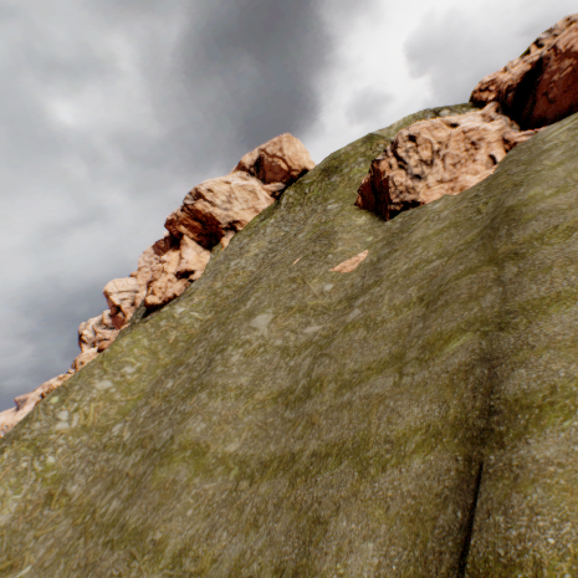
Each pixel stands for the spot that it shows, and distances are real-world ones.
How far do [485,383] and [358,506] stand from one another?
3.88m

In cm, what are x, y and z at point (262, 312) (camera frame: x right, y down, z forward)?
(-163, 145, 2667)

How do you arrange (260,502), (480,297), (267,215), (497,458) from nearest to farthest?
(497,458) < (480,297) < (260,502) < (267,215)

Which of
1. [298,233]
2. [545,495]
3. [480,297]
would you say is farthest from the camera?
[298,233]

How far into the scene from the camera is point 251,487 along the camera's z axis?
531 inches

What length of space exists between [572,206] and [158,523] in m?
17.7

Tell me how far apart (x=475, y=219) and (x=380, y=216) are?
14385 mm

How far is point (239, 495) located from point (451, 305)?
9201 mm

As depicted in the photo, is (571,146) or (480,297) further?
(571,146)

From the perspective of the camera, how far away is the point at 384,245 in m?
24.7

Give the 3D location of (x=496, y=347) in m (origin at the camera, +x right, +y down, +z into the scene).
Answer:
(4.97, 1.37, 9.24)

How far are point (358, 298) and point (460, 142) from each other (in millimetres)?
15903

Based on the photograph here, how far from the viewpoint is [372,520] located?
8.43 m

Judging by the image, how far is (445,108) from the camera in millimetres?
48119

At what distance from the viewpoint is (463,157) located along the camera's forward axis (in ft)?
85.5

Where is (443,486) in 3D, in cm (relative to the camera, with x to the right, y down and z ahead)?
(290, 366, 752)

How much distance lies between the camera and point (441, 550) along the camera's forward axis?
6.51 metres

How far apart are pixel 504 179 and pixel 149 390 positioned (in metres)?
25.9

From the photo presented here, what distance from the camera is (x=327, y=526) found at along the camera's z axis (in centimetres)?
926

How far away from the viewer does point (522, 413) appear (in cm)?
718

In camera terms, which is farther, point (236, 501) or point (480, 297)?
point (236, 501)

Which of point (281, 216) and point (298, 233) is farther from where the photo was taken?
point (281, 216)

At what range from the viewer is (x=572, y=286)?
9.00 m
